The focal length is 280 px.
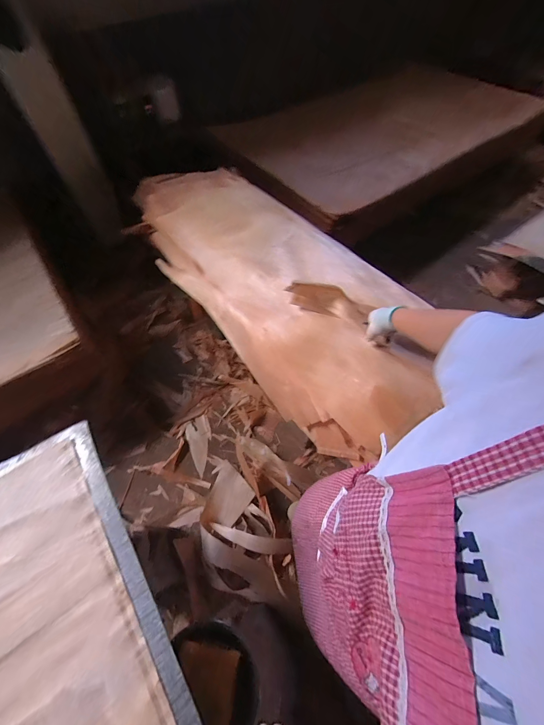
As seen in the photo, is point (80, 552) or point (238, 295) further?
point (238, 295)

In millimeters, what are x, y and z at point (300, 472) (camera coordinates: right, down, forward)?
(138, 543, 1394)

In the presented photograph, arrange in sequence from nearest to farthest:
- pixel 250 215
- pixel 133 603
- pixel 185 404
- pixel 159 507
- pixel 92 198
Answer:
1. pixel 133 603
2. pixel 250 215
3. pixel 159 507
4. pixel 185 404
5. pixel 92 198

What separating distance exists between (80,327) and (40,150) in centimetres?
130.0

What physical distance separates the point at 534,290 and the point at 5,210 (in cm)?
266.7

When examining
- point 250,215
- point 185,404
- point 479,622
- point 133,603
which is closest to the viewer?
point 479,622

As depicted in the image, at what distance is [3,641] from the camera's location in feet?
1.498

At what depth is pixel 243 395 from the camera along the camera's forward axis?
5.257 feet

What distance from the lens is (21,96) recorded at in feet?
5.195

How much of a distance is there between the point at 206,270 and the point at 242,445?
86.5 cm

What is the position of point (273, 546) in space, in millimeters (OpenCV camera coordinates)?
(5, 756, 1166)

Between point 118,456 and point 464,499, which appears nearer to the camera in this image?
point 464,499

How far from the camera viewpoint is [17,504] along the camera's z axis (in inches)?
22.13

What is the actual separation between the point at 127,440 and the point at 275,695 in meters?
1.163

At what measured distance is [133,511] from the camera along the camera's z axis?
129.7 centimetres

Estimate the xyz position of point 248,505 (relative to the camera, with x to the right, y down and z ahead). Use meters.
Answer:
(-0.107, 0.645, 1.274)

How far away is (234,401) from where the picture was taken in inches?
62.63

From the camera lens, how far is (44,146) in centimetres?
169.8

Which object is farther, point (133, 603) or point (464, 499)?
point (133, 603)

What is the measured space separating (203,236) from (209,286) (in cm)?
24.3

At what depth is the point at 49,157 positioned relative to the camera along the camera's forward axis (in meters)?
1.727

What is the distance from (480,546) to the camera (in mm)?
202

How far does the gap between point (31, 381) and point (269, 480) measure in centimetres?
125.4
